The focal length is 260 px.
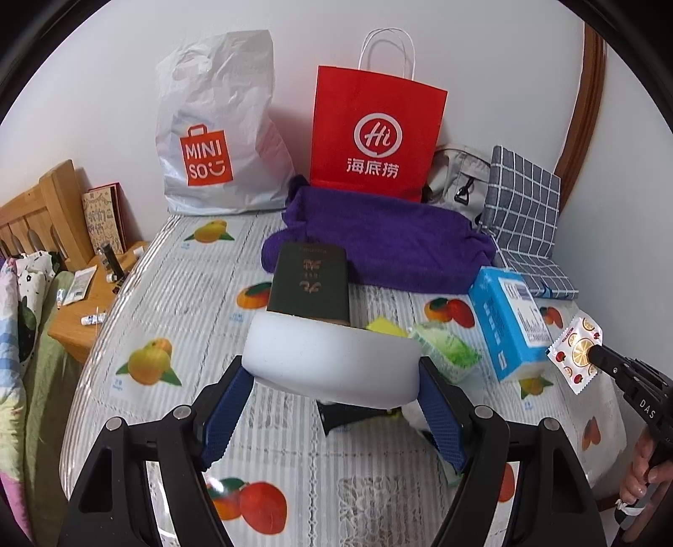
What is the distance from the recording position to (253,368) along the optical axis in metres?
0.10

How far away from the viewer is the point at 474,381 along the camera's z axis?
0.868 feet

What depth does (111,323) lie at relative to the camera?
0.830 ft

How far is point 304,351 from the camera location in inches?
4.02

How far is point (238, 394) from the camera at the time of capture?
0.292 ft

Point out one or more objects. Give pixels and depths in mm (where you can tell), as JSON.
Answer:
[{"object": "table", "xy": [177, 303], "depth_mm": 295}, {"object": "white bag", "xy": [219, 139], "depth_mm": 301}, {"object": "white sponge block", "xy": [335, 362], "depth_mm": 100}, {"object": "low wooden stand", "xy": [84, 312]}, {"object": "red paper bag", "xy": [377, 131], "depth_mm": 381}, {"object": "small fruit-print packet", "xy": [575, 354]}]

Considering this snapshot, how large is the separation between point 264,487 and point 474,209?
583mm

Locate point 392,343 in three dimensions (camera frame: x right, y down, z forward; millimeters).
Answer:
(25, 21, 105)

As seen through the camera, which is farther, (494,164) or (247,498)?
(494,164)

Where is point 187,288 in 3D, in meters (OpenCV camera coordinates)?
(-0.197, -0.005, 0.313)

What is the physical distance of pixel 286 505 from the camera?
16.5 centimetres

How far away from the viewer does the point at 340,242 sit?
40.9cm

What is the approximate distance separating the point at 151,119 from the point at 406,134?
1.900 feet

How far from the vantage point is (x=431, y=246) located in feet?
1.44

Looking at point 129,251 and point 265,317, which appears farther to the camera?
point 129,251

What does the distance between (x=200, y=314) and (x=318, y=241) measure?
0.687ft

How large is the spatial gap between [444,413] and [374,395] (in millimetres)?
31
